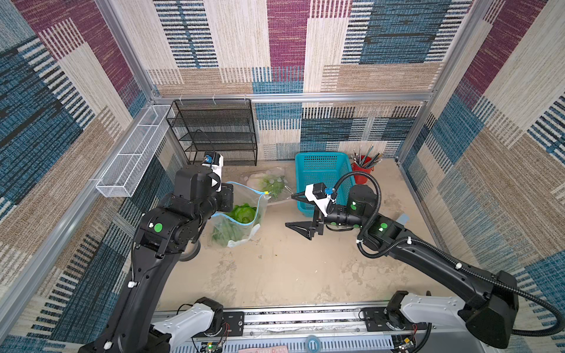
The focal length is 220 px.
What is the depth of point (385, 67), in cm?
88.1
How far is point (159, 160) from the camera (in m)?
1.021
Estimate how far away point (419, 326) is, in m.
0.737
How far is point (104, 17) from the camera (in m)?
0.709
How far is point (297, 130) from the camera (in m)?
1.124
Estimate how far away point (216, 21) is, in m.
0.745
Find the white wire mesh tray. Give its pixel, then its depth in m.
(143, 143), 0.829 m
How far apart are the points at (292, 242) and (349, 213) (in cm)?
43.0
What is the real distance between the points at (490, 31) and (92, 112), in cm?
125.6
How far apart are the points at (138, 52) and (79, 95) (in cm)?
31.3
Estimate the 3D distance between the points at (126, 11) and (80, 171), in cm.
53.8
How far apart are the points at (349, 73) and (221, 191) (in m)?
0.715
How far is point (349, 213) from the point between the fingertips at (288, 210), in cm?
16.5
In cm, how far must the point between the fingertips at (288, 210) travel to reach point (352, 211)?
17.5
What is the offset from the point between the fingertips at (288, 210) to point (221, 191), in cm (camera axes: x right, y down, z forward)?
-16.5, -5.5, -8.5
